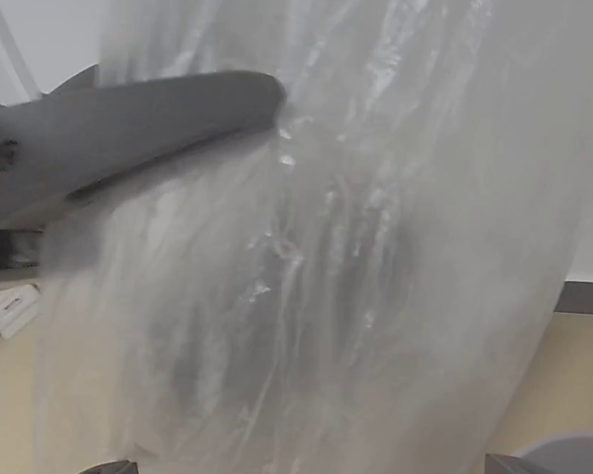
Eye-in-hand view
| the surface at (49, 78) z distance from camera (cm) | 87.5 |
| depth at the surface at (562, 442) (cm) | 32.2 |
| the surface at (565, 387) / the surface at (78, 25) distance (cm) | 124.1 |
| which farther the surface at (565, 387) vs the surface at (75, 30) | surface at (75, 30) |
